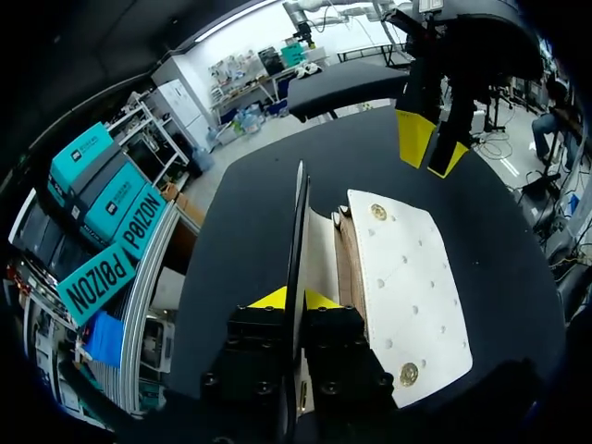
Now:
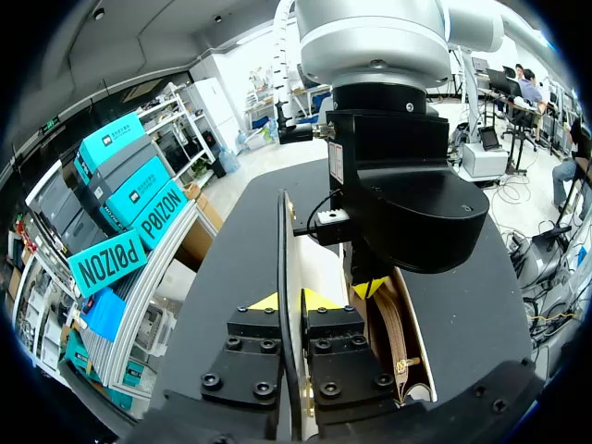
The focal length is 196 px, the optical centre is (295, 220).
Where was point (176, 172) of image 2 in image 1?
[152, 180]
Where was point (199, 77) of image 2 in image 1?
[161, 81]
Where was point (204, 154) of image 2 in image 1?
[178, 157]
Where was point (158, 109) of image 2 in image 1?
[125, 120]
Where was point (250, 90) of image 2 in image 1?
[214, 85]
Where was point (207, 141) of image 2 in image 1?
[178, 144]
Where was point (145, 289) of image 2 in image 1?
[139, 303]
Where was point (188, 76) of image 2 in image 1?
[150, 82]
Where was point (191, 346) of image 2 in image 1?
[195, 355]
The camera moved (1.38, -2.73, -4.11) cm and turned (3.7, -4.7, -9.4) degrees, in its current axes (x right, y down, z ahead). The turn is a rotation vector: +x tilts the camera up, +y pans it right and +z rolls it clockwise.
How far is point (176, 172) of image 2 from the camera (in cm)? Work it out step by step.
Same point in image 1: (152, 180)
Lens distortion: too large to triangulate
Depth ≈ 289.4 cm
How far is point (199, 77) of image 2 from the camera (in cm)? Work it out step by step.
Same point in image 1: (161, 81)
Lens distortion: too large to triangulate
Depth ≈ 343.0 cm
